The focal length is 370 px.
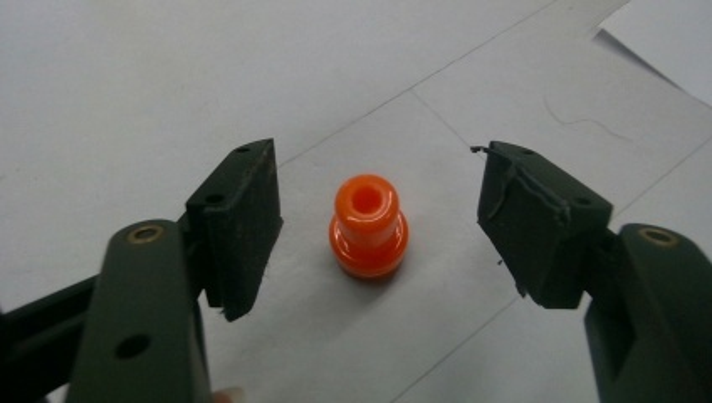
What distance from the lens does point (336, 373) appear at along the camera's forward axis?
11.0 centimetres

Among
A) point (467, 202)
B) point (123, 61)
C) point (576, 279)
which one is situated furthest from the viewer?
point (123, 61)

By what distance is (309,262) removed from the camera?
12.6 centimetres

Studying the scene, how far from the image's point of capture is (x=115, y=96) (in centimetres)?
16.9

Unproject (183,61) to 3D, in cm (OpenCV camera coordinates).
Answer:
(-8.4, -6.8, 17.6)

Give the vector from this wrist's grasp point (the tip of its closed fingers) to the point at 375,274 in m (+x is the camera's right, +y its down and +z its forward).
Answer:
(0.001, 0.028, 0.007)

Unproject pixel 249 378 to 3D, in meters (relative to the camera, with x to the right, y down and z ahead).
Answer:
(-0.033, 0.054, 0.111)

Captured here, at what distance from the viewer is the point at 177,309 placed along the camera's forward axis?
0.185 ft

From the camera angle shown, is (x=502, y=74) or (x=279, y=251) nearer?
(x=279, y=251)

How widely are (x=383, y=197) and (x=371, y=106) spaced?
70 millimetres

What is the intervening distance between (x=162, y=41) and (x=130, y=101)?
40 mm

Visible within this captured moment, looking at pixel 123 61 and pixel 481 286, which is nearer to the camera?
pixel 481 286

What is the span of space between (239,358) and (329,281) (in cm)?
3.7

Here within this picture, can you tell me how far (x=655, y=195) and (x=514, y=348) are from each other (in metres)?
0.078

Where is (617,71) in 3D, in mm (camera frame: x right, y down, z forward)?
(113, -56, 156)

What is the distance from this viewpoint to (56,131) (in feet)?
0.528

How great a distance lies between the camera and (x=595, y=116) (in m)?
0.146

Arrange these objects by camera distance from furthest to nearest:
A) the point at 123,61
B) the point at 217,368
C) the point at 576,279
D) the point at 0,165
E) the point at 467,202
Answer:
the point at 123,61
the point at 0,165
the point at 467,202
the point at 217,368
the point at 576,279

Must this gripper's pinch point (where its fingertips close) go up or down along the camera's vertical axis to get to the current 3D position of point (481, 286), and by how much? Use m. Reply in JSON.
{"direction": "down", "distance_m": 0.032}

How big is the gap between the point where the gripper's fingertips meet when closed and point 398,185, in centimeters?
3.2

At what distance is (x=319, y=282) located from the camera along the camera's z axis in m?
0.123

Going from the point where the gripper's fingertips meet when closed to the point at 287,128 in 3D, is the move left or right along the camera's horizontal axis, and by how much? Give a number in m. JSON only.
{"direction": "left", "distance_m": 0.033}

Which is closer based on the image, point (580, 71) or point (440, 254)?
point (440, 254)

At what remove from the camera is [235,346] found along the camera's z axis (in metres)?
0.115

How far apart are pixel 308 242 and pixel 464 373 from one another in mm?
65

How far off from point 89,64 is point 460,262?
0.198 m

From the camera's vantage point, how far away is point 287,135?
0.498 ft
